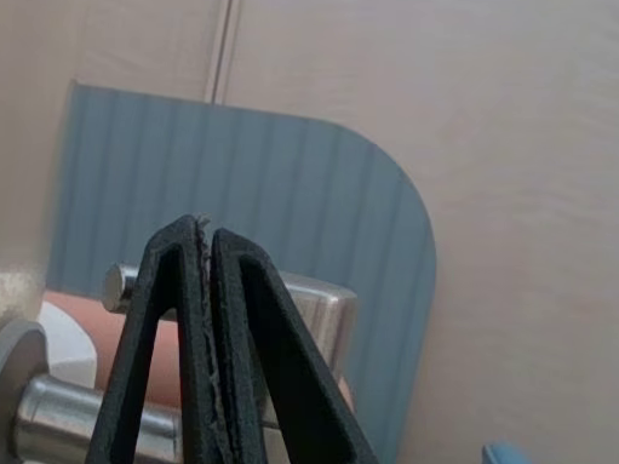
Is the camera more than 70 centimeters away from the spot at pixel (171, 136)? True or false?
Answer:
True
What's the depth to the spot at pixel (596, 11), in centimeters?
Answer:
About 114.5 centimeters.
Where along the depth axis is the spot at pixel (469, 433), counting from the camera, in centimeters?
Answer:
It's roughly 117.8 centimeters from the lens.
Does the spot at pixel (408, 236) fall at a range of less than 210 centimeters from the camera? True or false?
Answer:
True
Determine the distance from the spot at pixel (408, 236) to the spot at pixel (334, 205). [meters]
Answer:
Somewhere around 0.108 meters.
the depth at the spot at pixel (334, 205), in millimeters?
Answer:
Looks like 1142 millimeters.
